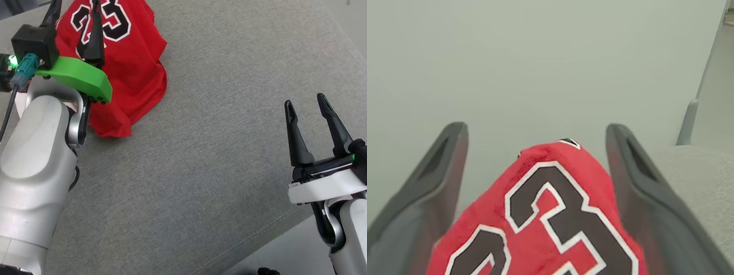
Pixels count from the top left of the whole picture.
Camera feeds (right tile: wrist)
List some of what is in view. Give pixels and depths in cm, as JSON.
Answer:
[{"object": "garment", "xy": [533, 269], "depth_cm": 17.1}]

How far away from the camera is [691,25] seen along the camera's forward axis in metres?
0.875

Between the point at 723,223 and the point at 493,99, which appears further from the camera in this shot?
the point at 493,99

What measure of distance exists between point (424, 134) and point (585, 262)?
1.417ft

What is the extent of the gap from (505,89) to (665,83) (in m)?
0.493

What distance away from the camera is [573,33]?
644mm

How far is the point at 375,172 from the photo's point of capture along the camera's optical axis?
522 mm

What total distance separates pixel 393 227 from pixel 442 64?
477 millimetres

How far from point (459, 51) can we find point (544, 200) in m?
0.389

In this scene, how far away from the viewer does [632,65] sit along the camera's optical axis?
80.0 cm

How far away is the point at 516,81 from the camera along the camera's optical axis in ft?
2.006

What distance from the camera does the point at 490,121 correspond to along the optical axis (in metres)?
0.615

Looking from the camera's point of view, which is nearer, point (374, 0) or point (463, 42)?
point (374, 0)

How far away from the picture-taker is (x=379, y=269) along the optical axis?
0.062m

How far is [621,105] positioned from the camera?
840 millimetres

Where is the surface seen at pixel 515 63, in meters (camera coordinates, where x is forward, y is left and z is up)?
(0.592, 0.060, 0.127)

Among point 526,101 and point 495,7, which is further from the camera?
point 526,101

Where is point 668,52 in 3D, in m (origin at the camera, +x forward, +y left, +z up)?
(0.863, -0.289, 0.210)
